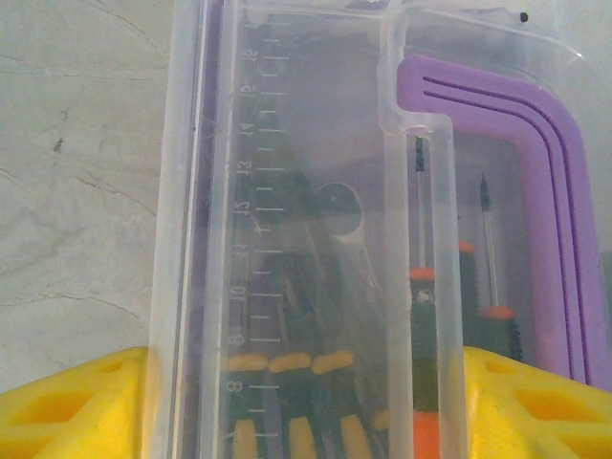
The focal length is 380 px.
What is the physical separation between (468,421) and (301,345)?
1.91 inches

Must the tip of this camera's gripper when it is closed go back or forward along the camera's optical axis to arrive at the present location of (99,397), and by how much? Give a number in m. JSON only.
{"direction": "back", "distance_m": 0.020}

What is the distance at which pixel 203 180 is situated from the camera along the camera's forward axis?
0.377 ft

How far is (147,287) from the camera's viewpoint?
0.19 m

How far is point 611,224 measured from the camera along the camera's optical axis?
235 millimetres

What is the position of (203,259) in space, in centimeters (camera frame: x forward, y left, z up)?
(11.0, 2.9, -0.8)

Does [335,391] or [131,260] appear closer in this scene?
[335,391]

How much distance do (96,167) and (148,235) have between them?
0.146ft

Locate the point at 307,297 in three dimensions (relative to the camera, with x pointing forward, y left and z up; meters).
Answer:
(0.119, -0.002, -0.021)

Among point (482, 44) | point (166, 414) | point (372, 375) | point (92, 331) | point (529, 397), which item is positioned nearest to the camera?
point (529, 397)

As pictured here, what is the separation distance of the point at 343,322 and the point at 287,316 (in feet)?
0.06

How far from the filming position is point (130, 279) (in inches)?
7.38

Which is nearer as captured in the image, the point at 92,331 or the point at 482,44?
the point at 92,331

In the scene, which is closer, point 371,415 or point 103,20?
point 371,415

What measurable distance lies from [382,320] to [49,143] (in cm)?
18.5

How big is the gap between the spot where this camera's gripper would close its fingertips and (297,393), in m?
0.02

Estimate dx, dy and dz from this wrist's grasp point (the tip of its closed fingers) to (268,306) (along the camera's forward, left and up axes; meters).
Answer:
(0.023, 0.011, 0.012)

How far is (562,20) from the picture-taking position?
246 millimetres

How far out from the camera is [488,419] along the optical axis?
0.08 meters

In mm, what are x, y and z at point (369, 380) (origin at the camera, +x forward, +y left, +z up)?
(113, -21, -45)

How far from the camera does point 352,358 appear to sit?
115mm

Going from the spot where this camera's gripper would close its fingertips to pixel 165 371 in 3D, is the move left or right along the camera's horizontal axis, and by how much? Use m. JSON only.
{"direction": "left", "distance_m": 0.036}

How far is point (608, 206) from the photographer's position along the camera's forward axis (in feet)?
0.77

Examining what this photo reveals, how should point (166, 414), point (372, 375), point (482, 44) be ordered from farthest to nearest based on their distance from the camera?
point (482, 44) → point (372, 375) → point (166, 414)

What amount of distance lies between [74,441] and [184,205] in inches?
2.54

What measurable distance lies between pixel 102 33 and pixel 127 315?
15.0cm

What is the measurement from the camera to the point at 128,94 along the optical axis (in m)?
0.20
